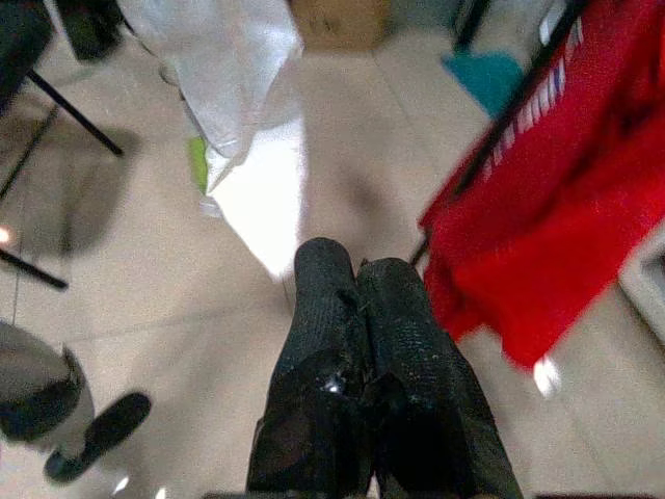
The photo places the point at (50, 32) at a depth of 34.3 inches.
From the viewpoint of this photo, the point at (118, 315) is 34.7 inches away.
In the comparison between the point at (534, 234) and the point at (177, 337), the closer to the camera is the point at (534, 234).
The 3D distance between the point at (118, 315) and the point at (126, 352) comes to 3.4 inches.
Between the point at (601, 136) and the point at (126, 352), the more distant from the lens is the point at (126, 352).
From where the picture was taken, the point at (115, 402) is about 30.4 inches away.
